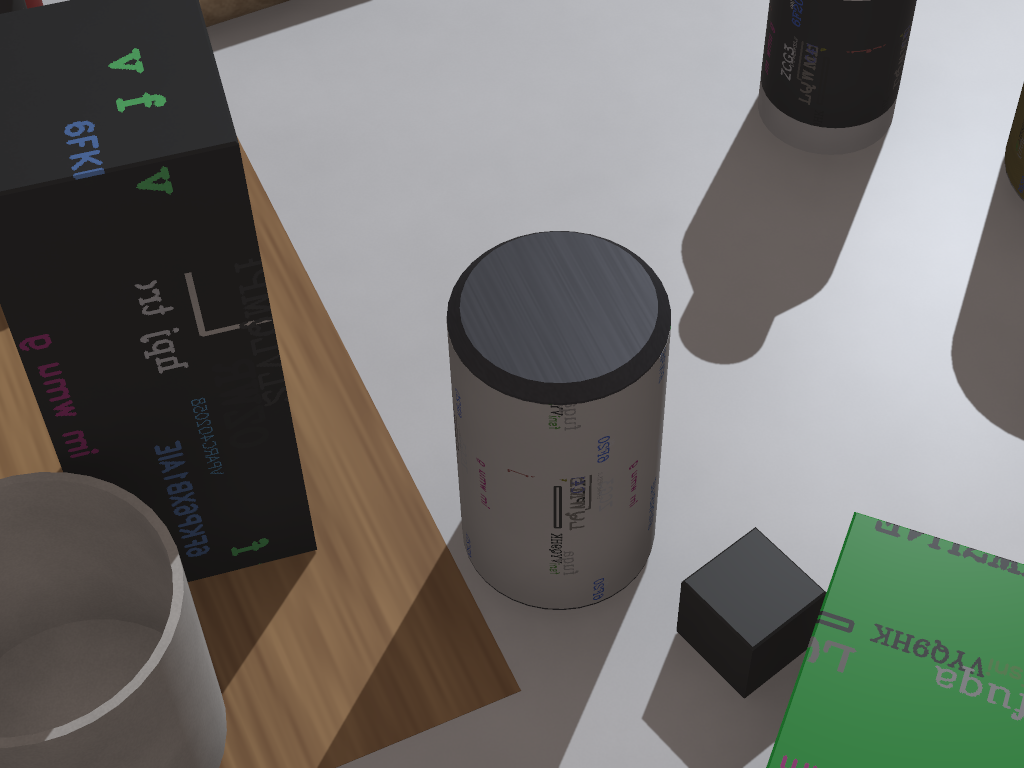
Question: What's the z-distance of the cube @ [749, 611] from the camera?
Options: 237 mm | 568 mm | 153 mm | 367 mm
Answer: 568 mm

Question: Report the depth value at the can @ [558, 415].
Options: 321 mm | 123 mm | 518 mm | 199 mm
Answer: 518 mm

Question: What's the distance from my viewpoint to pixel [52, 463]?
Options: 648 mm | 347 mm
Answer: 648 mm

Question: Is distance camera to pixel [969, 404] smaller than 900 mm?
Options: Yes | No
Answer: Yes

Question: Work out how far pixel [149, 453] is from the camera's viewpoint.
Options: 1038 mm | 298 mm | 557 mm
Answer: 557 mm

